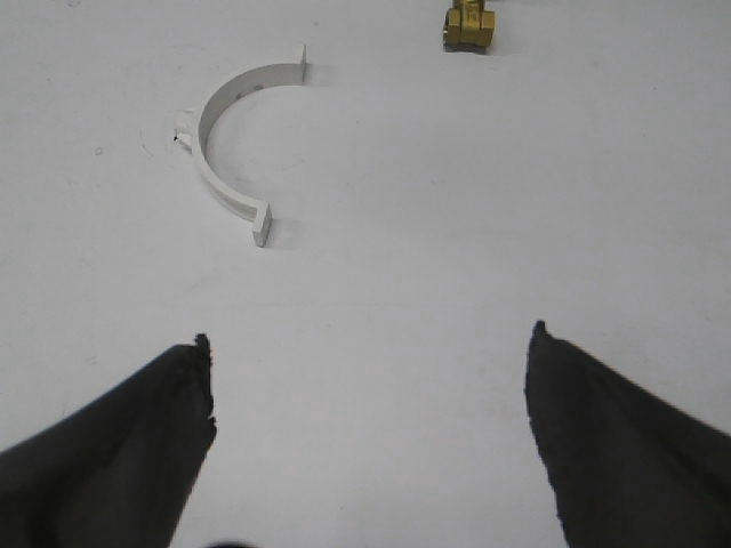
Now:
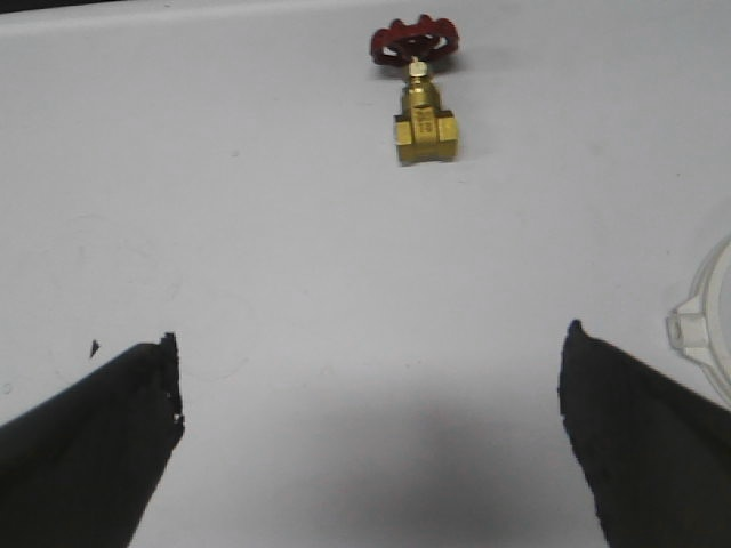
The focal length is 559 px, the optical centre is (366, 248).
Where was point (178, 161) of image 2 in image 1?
[268, 21]
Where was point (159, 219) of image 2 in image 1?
[246, 57]
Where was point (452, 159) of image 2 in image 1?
[487, 51]
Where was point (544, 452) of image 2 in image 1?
[537, 256]
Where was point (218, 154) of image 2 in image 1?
[301, 22]
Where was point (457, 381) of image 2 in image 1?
[473, 200]
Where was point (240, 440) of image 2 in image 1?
[292, 214]
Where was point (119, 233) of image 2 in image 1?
[212, 61]
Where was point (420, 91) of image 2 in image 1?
out of view
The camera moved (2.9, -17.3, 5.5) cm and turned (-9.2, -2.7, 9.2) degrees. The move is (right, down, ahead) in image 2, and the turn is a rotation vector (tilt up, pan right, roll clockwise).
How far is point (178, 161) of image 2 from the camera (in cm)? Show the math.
Match in image 1: (268, 21)
Lens distortion: small
With the camera's turn undone = (268, 21) rotated by (9.2, 2.7, -9.2) degrees = (243, -70)
Parallax in y = -70 - 161 = -231 px
Pixels from centre = -70 - 248 = -318 px
Depth = (focal length * move down - pixels from centre * move ahead) / parallax = (559 * (-17.3) - (-318) * 5.5) / (-231) = (-9670.7 - (-1749)) / (-231) = -7921.7 / (-231) = 34.3 cm
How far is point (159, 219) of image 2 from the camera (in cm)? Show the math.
Match in image 1: (246, 57)
Lens distortion: small
With the camera's turn undone = (246, 57) rotated by (9.2, 2.7, -9.2) degrees = (228, -25)
Parallax in y = -25 - 219 = -244 px
Pixels from centre = -25 - 248 = -273 px
Depth = (focal length * move down - pixels from centre * move ahead) / parallax = (559 * (-17.3) - (-273) * 5.5) / (-244) = (-9670.7 - (-1501.5)) / (-244) = -8169.2 / (-244) = 33.5 cm
